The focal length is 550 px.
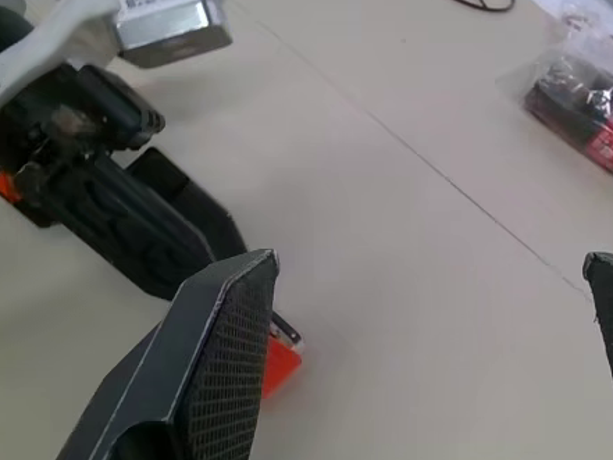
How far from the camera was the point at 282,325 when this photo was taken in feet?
0.813

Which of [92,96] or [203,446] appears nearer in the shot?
[203,446]

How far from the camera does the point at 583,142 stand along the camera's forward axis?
453 millimetres

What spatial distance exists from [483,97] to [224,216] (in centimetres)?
33.6

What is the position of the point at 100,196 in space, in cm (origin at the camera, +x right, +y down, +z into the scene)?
(-7.2, -1.2, 19.9)

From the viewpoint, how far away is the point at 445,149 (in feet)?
1.367

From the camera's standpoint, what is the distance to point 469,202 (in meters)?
0.384

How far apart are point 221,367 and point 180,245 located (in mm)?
133

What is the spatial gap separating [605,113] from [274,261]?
435 mm

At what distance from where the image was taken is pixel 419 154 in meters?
0.401

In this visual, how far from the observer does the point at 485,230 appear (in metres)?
0.370

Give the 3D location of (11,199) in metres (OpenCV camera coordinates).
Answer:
(-0.111, -0.011, 0.217)

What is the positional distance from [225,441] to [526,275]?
321mm

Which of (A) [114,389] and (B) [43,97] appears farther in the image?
(B) [43,97]

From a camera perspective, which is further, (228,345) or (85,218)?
(85,218)

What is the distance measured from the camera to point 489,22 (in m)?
0.606

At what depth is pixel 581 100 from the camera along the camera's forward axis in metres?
0.447

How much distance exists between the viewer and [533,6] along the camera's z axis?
679mm

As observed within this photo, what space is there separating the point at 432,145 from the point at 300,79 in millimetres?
110

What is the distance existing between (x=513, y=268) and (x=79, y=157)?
270mm

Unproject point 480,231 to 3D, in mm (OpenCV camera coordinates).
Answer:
(119, 1, 367)
